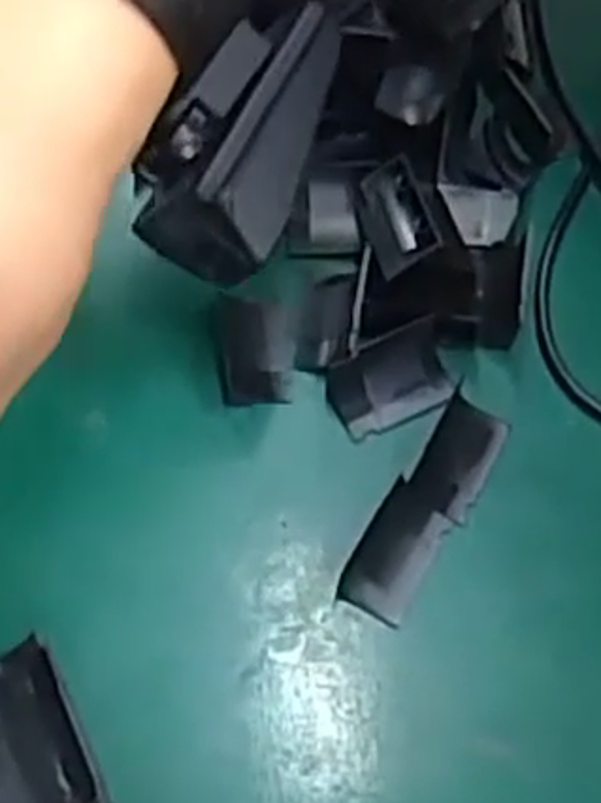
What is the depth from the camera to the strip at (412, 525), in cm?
32.1
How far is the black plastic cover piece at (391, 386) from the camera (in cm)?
33.0
